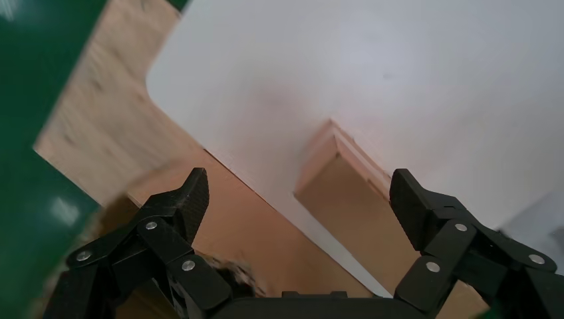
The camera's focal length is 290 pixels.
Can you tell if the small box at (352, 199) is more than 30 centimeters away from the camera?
Nope.

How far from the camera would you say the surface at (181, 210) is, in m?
Roughly 0.119 meters.

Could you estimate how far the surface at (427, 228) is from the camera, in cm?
Maybe 12.1 centimeters.

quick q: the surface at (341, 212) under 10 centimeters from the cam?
Nope.

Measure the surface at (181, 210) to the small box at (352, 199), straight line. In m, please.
Approximately 0.141 meters.

